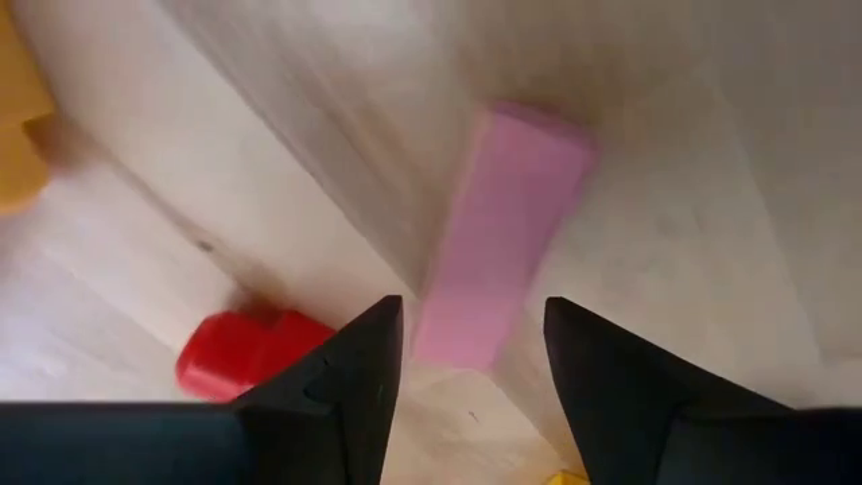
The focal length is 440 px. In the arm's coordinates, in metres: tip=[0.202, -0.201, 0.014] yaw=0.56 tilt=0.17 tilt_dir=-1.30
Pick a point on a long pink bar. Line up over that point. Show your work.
Long pink bar: at (501, 236)
Spot straight below the gripper: (473, 289)
Gap right in the image ≈ 0.006 m
Gap up in the image ≈ 0.017 m
Image right, in the arm's axes = (cos(yaw), sin(yaw)) = (cos(0.56), sin(0.56)) = (0.847, 0.531)
Image up, in the arm's axes = (-sin(yaw), cos(yaw)) = (-0.531, 0.847)
Move = gap right × image right + gap up × image up = 0.006 × (0.847, 0.531) + 0.017 × (-0.531, 0.847) = (-0.004, 0.018) m
New position = tip + move = (0.202, -0.201) + (-0.004, 0.018) = (0.198, -0.183) m
Length of the move = √((-0.004)² + 0.018²) = 0.018 m
Lined up before the move (within 0.02 m)? 0.018 < 0.02, so yes
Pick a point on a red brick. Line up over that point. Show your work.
Red brick: at (249, 353)
Spot straight below the gripper: (473, 289)
Gap right in the image ≈ -0.065 m
Gap up in the image ≈ -0.022 m
Image right, in the arm's axes = (cos(yaw), sin(yaw)) = (cos(0.56), sin(0.56)) = (0.847, 0.531)
Image up, in the arm's axes = (-sin(yaw), cos(yaw)) = (-0.531, 0.847)
Move = gap right × image right + gap up × image up = -0.065 × (0.847, 0.531) + (-0.022) × (-0.531, 0.847) = (-0.043, -0.053) m
New position = tip + move = (0.202, -0.201) + (-0.043, -0.053) = (0.159, -0.254) m
Length of the move = √((-0.043)² + (-0.053)²) = 0.068 m
Lined up before the move (within 0.02 m)? 0.068 ≥ 0.02, so no
